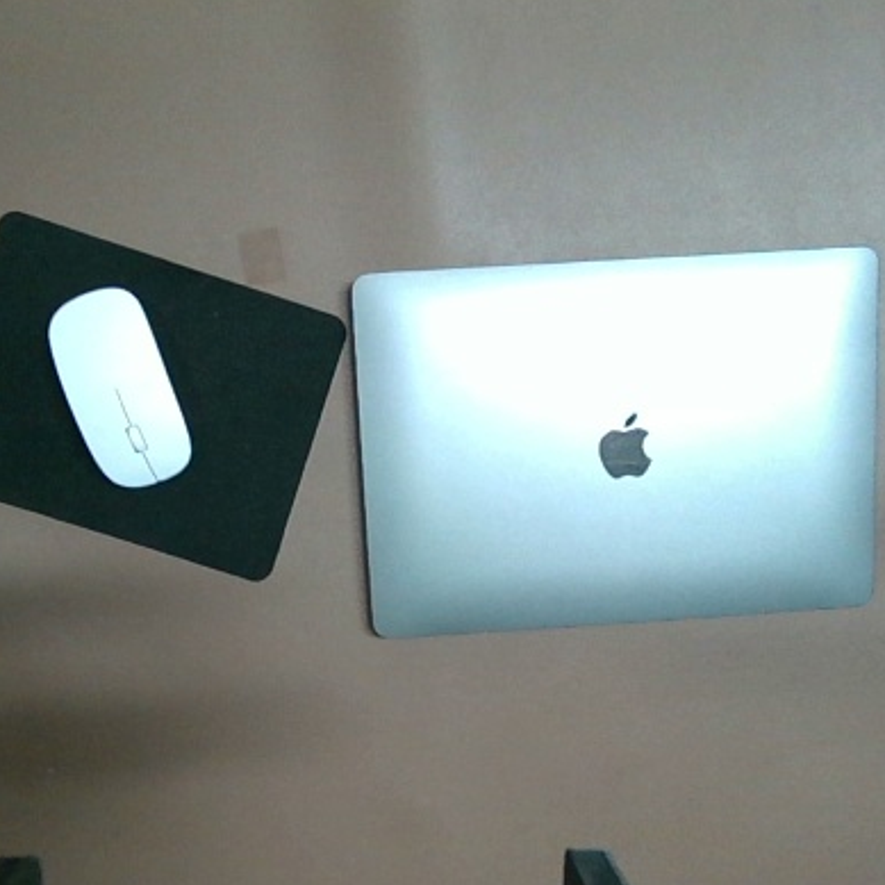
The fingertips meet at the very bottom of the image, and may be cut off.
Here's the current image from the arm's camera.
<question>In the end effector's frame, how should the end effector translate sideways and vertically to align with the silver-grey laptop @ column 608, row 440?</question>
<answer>Right: 15.2 centimetres, then up: 8.9 centimetres</answer>
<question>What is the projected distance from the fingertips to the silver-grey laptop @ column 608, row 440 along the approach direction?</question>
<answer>35.8 centimetres</answer>
